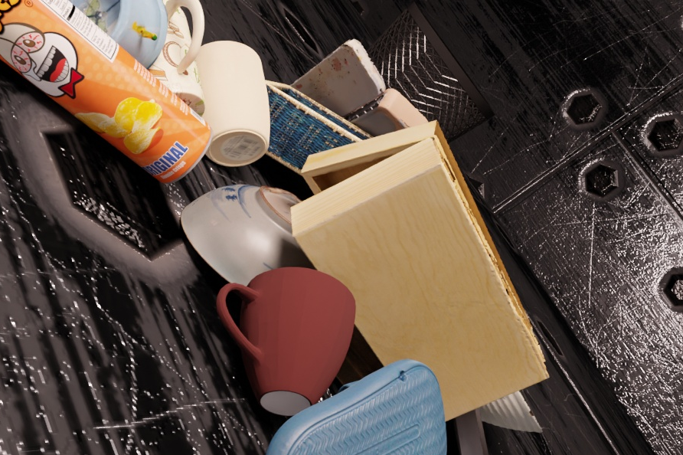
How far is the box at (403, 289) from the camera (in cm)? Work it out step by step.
Endpoints: (350, 143), (472, 409)
True size ≈ 25.4 cm
Size in pixels = √((472 − 350)² + (409 − 143)²) = 293 px
Focal length ≈ 700 px
Distance from the camera = focal length × true size / size in pixels = 700 × 25.4 / 293 = 60.7 cm
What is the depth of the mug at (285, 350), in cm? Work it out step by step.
Endpoints: (285, 267), (285, 416)
True size ≈ 10.8 cm
Size in pixels = 416 − 267 = 149 px
Distance from the camera = focal length × true size / size in pixels = 700 × 10.8 / 149 = 50.7 cm
